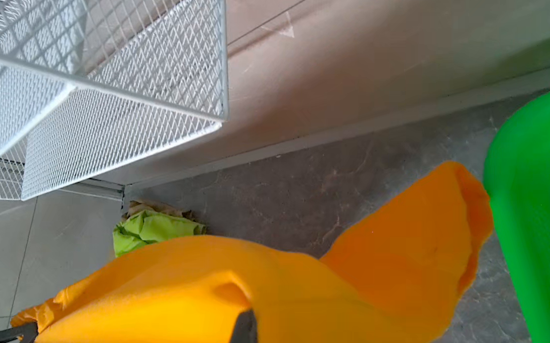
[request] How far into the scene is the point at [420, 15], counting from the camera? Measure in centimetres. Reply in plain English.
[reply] The z-distance from the camera to the point at [420, 15] is 27.6 cm.
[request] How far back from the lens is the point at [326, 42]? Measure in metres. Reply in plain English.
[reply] The range from the camera to the point at [326, 42] is 0.311 m.
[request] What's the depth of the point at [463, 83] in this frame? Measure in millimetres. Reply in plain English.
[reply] The point at [463, 83] sits 372 mm from the camera.
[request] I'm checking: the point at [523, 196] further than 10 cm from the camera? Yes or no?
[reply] yes
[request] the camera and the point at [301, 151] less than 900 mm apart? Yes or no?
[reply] yes
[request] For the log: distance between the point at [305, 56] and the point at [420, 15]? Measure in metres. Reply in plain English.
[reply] As the crow flies, the point at [305, 56] to the point at [420, 15] is 0.109 m.
